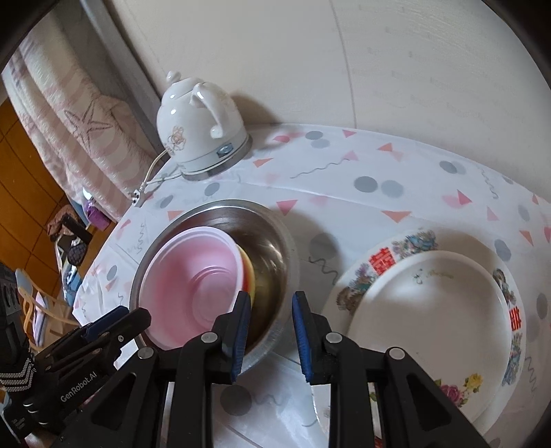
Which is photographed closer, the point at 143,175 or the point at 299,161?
the point at 299,161

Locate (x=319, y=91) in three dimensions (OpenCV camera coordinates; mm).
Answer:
(82, -255, 290)

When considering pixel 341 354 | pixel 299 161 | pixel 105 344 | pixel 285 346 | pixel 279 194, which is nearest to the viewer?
pixel 341 354

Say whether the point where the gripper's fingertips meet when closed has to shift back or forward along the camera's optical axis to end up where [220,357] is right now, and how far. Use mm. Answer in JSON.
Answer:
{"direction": "back", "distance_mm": 59}

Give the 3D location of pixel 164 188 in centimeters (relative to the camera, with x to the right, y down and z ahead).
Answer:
(-21.7, -10.5, 38.4)

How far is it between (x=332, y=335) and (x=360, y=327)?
0.07 meters

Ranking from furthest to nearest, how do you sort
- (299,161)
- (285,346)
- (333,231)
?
(299,161) > (333,231) > (285,346)

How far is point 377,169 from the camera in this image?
9.79 inches

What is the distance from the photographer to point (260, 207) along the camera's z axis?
0.631ft

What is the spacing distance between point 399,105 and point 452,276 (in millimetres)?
275

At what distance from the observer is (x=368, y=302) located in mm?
136

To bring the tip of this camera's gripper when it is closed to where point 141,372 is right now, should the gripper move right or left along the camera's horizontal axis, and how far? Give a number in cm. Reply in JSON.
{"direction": "left", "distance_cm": 4.6}

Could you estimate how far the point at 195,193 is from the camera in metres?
0.33

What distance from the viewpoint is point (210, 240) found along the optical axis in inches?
7.38

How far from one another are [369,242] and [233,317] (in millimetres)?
160

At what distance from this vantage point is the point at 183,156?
316mm

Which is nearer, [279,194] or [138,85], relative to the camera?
[279,194]

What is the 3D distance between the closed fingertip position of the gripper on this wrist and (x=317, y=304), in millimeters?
69

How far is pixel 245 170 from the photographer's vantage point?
32.2 centimetres

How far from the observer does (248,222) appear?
192 millimetres

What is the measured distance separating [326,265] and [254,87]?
1.159 feet

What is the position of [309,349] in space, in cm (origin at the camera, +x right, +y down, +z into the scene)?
(1.5, 4.2, 7.4)

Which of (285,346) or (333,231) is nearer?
(285,346)

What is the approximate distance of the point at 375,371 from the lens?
0.204ft

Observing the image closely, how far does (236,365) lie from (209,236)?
0.434 ft

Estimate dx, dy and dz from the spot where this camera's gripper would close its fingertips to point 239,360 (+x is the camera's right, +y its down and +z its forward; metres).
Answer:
(-0.014, 0.011, -0.056)

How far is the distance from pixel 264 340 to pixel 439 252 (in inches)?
6.03
